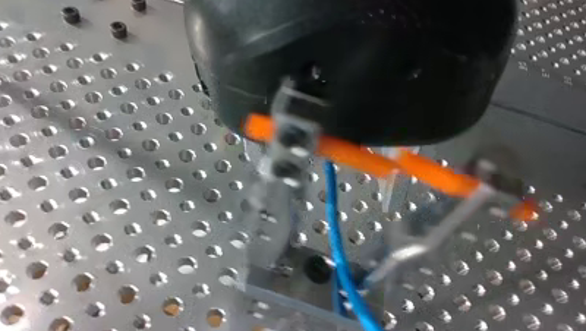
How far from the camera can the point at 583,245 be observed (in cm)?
27.1

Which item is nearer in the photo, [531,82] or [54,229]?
[54,229]

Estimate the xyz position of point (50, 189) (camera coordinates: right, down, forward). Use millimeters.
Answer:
(-117, 12, 218)

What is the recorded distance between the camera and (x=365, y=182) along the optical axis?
0.263 meters

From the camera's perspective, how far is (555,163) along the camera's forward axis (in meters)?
0.305

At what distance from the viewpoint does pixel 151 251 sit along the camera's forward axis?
0.212 meters

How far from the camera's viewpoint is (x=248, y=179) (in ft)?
0.804

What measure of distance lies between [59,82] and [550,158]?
316mm

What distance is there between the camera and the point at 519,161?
29.9 cm

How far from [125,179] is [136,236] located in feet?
0.108

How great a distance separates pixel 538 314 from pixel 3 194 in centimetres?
27.7

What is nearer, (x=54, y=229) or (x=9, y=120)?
(x=54, y=229)

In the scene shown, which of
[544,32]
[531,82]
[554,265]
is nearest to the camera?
[554,265]

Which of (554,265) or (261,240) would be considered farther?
(554,265)

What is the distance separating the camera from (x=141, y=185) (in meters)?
0.230

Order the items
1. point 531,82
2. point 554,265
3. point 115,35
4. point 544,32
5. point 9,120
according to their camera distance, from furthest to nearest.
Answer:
1. point 544,32
2. point 531,82
3. point 115,35
4. point 554,265
5. point 9,120

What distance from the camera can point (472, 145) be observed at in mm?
298

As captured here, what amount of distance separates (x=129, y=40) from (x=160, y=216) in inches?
4.98

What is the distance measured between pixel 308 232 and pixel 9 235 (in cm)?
13.9

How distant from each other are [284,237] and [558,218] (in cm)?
26.2

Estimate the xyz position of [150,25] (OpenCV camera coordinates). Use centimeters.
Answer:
(-9.3, -9.2, 29.6)

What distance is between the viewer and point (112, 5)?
0.299 m

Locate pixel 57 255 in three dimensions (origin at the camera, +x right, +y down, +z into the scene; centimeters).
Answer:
(-10.5, 4.0, 20.2)
